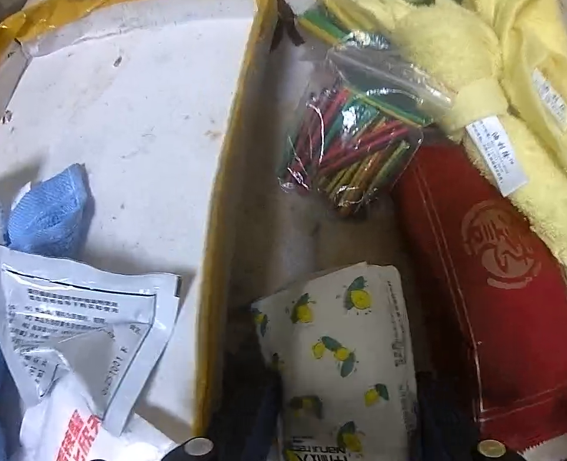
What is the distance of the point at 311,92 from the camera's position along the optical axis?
0.158m

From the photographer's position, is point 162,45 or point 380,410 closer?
point 380,410

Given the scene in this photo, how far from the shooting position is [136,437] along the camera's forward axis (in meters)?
0.108

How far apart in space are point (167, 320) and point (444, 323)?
10.5 cm

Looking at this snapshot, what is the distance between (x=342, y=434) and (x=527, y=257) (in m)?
0.101

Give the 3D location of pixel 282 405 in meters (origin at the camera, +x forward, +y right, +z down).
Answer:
(0.110, -0.002, 0.057)

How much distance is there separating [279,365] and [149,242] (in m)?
0.071

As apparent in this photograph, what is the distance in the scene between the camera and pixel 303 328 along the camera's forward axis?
11.1 cm

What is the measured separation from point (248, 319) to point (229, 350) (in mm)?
14

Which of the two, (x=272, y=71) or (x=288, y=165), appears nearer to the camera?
(x=288, y=165)

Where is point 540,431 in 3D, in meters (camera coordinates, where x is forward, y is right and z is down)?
(0.100, 0.100, 0.076)

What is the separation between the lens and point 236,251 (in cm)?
14.8

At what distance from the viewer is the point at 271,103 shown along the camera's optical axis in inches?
6.97

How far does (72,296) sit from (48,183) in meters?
0.068

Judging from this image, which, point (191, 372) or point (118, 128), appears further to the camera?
point (118, 128)

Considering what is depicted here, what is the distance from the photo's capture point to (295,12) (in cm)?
20.8

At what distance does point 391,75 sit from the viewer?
140mm

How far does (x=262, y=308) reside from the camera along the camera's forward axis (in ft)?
0.422

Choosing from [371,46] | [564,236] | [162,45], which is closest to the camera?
[564,236]

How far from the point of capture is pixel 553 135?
0.123 m

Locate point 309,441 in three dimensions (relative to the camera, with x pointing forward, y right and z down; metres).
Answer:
(0.100, 0.007, 0.066)

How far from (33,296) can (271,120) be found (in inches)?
5.10

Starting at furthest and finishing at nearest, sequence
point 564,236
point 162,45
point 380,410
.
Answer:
1. point 162,45
2. point 564,236
3. point 380,410
